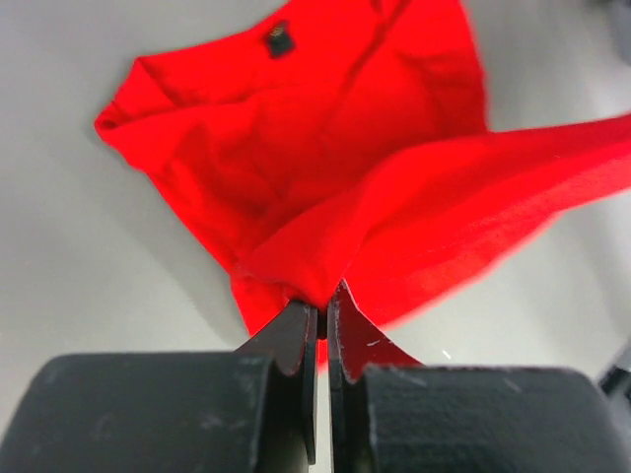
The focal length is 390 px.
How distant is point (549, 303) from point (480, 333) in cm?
8.9

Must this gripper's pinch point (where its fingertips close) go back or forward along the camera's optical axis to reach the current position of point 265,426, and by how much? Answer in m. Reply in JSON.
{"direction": "back", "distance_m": 0.111}

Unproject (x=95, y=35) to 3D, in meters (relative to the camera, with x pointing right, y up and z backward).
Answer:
(-0.119, 0.106, -0.201)

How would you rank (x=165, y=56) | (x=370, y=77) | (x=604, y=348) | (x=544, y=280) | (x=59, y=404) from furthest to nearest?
(x=604, y=348) → (x=544, y=280) → (x=370, y=77) → (x=165, y=56) → (x=59, y=404)

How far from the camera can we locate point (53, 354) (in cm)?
22.2

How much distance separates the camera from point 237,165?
0.773 feet

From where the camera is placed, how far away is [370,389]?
3.3 cm

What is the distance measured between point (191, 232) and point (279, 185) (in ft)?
0.203

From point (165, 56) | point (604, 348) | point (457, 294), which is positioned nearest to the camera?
point (165, 56)

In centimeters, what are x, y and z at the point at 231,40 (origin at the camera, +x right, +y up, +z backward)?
(-5.2, 11.4, -22.2)

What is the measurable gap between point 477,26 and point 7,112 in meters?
0.309

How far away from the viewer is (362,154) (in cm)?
26.5

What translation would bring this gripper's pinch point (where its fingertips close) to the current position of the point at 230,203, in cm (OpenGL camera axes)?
(-5.7, 4.0, -8.9)

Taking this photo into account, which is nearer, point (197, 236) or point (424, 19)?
point (197, 236)

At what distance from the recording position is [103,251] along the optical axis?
8.72 inches

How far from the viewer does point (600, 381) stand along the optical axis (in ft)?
1.457

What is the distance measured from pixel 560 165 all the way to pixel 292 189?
0.149 meters

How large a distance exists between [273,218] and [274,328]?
0.520ft

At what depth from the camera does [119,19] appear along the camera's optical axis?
8.01 inches

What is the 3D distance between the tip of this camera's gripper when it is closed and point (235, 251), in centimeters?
10.9

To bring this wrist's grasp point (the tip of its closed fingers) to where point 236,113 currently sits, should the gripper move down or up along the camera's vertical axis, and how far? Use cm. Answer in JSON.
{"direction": "up", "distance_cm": 9.2}

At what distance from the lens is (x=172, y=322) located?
0.804 feet

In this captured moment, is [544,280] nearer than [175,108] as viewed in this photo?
No

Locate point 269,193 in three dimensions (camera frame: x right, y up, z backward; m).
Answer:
(-0.033, 0.028, -0.247)

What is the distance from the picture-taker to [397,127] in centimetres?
27.2

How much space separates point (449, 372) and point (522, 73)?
350 mm
